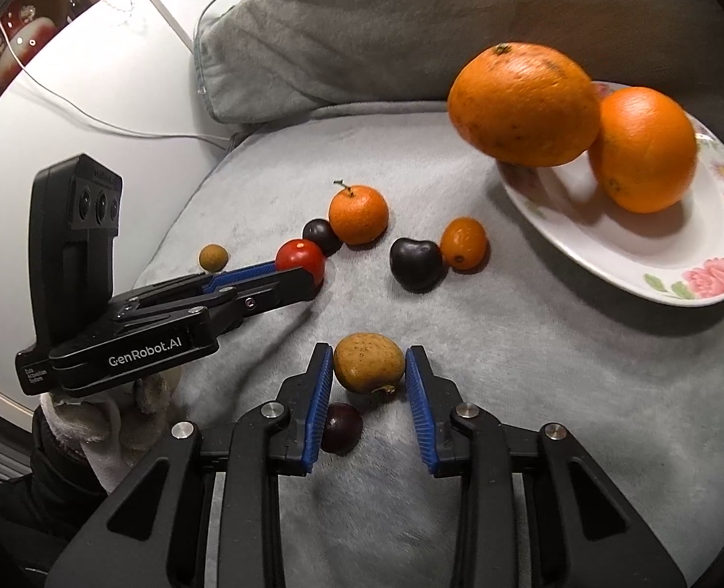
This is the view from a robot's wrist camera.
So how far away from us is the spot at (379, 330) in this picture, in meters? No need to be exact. Approximately 0.15 meters.
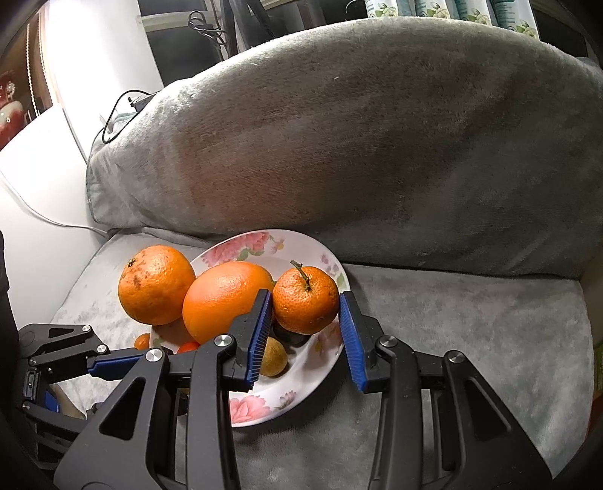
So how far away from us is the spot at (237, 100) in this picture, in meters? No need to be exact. Approximately 0.14 meters.
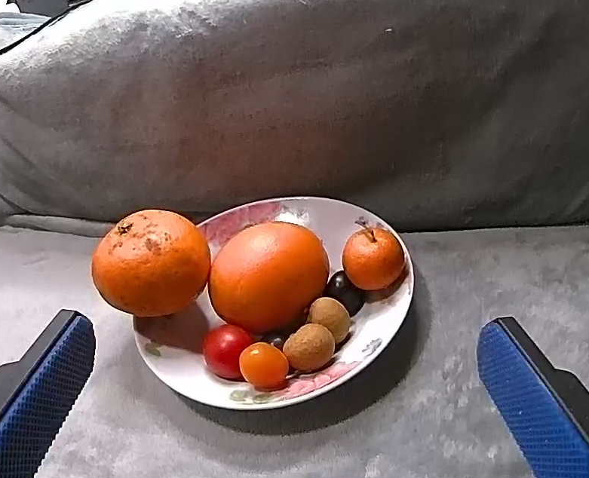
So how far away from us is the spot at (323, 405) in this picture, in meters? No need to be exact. Approximately 0.25 meters.
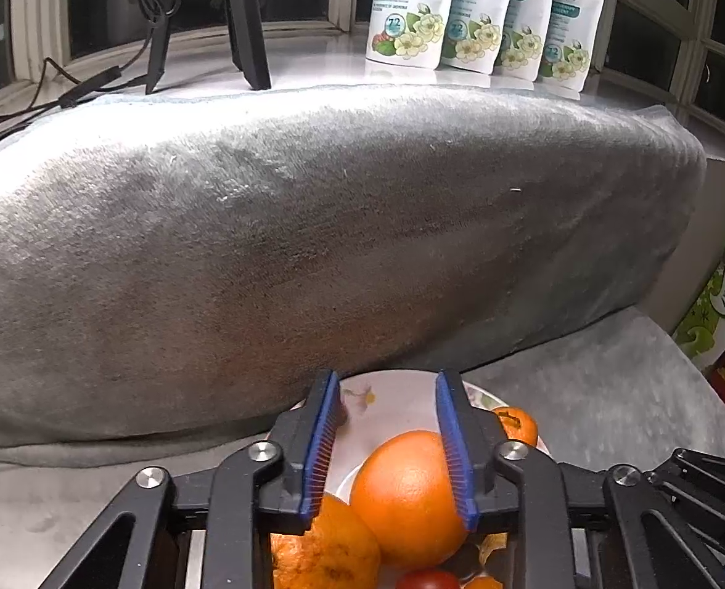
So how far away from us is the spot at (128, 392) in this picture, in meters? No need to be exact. Approximately 0.16 meters.
